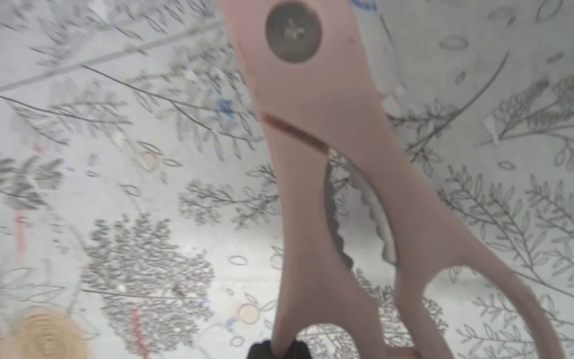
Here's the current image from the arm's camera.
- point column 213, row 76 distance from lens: 5.0in
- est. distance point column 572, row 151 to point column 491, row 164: 1.0in
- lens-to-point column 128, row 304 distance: 5.9in
